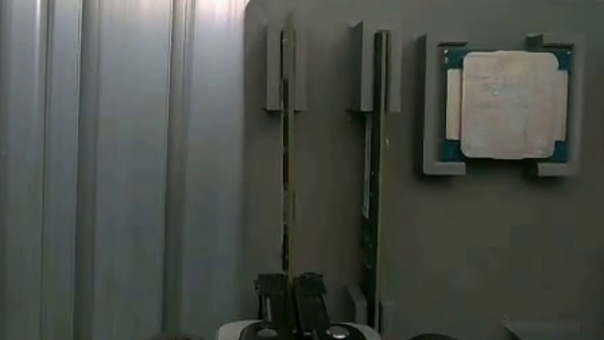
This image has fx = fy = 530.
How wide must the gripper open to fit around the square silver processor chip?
About 0.043 m
